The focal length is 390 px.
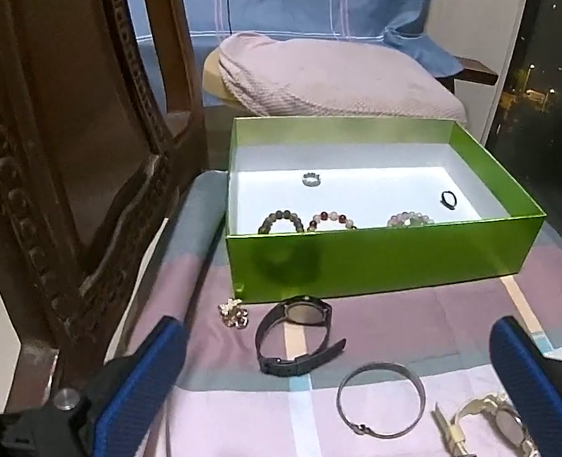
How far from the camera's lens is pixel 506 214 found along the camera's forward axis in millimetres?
342

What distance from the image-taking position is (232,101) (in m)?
0.528

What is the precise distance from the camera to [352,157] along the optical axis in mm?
456

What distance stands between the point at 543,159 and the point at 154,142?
1.157 meters

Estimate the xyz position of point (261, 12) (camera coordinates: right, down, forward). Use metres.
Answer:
(-0.067, -0.570, 0.918)

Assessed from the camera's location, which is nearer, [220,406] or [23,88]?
[23,88]

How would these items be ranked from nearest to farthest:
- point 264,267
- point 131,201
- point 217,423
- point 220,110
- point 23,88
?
point 23,88 → point 217,423 → point 131,201 → point 264,267 → point 220,110

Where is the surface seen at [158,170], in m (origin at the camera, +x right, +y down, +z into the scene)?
(-0.096, -0.044, 0.290)

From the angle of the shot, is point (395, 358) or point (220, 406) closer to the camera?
point (220, 406)

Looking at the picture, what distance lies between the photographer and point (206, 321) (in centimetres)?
29.2

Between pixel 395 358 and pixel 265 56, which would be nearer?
pixel 395 358

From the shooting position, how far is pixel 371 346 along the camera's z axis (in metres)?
0.277

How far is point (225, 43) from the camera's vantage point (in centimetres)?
57.5

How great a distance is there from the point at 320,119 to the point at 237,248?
21.8 cm

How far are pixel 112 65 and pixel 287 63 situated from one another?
1.281 feet

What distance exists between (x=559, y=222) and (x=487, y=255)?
892 mm

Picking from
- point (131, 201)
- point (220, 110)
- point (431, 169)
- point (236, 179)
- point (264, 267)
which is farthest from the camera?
point (220, 110)

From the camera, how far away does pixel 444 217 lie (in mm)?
396

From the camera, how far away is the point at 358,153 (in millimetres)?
455

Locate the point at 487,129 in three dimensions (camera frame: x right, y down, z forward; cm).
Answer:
(73.7, -35.5, 122.4)

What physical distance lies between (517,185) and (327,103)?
25.3cm

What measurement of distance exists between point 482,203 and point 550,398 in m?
0.369

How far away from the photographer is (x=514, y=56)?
1.033 metres
